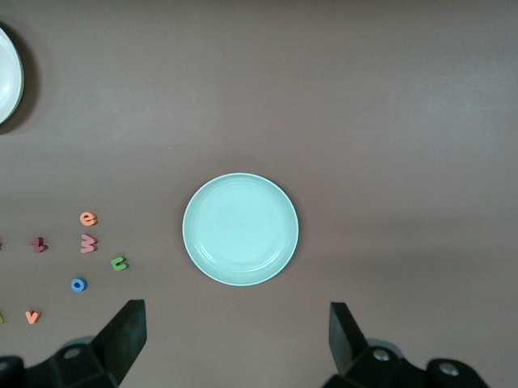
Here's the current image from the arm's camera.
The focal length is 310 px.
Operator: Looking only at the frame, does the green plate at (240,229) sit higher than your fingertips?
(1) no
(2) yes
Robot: (2)
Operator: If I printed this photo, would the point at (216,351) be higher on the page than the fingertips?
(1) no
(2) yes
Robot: (1)
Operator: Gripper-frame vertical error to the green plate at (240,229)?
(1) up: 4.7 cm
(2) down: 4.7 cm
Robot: (2)
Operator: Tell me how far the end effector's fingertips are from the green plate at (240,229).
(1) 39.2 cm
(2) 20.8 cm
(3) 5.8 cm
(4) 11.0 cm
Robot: (1)
